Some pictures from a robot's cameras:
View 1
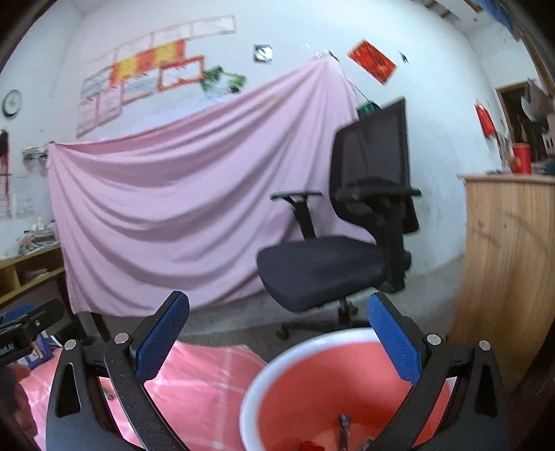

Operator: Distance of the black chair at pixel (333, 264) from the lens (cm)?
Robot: 56.2cm.
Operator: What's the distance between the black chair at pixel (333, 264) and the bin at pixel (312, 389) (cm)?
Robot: 34.9cm.
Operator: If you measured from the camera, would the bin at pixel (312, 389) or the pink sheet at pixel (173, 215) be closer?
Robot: The bin.
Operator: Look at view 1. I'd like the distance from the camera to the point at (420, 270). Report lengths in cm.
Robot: 126.8cm.
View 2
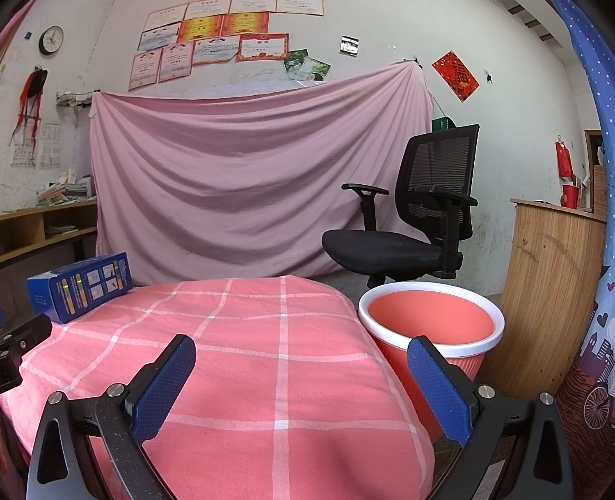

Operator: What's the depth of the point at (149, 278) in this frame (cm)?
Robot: 109.7cm.
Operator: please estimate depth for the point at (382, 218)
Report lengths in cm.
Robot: 125.2cm.
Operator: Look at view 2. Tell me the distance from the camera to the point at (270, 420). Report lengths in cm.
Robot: 14.7cm.
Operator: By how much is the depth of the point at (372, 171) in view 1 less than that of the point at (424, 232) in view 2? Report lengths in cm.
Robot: 37.1cm.
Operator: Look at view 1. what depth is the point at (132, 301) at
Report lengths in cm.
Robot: 90.7cm.
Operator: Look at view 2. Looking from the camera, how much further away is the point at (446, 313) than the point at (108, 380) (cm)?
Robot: 32.4cm.
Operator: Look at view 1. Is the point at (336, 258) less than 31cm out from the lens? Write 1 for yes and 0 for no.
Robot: 0
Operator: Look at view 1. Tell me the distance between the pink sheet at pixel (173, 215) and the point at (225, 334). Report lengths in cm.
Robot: 71.1cm.
